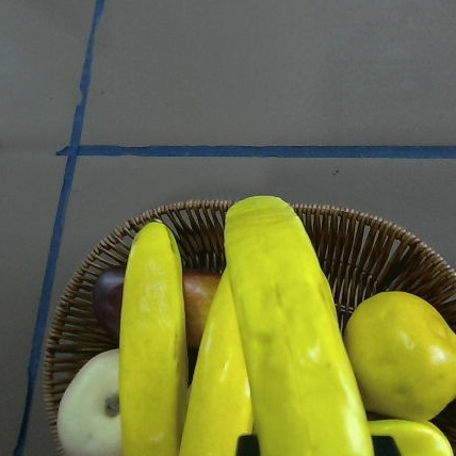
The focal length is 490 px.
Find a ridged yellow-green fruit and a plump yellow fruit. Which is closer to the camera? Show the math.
Ridged yellow-green fruit: at (308, 410), depth ~ 10.8 cm
Plump yellow fruit: at (408, 357), depth ~ 27.8 cm
Comparison: 10.8 < 27.8
Closer to the camera: ridged yellow-green fruit
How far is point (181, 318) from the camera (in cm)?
29.8
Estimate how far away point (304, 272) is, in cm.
12.7
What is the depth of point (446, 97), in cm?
39.0
